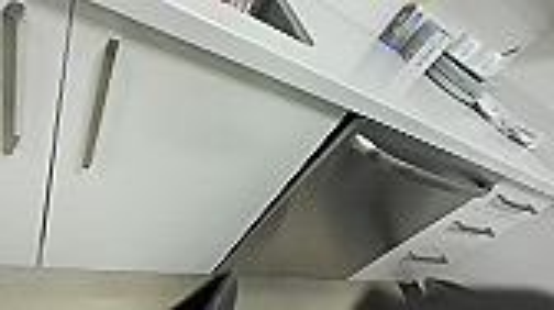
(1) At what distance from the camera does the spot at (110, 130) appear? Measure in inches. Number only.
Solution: 20.2
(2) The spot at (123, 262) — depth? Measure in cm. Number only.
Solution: 84.4
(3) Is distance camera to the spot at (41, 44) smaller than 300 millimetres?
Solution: no
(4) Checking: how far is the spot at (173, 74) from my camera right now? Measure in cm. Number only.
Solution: 45.1
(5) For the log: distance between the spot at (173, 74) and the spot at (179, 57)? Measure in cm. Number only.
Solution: 3.0
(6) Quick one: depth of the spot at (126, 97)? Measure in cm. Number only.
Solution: 47.0
